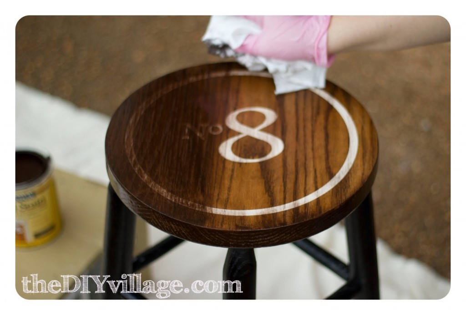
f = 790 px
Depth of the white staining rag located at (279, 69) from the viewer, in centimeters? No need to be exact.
91 centimeters
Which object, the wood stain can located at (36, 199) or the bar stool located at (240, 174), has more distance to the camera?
the wood stain can
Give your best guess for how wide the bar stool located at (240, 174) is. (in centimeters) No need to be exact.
28 centimeters
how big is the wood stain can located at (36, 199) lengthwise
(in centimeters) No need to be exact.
12 centimeters
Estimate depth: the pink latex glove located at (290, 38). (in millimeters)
893 millimeters
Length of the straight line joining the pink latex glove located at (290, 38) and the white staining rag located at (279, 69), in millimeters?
39 millimeters
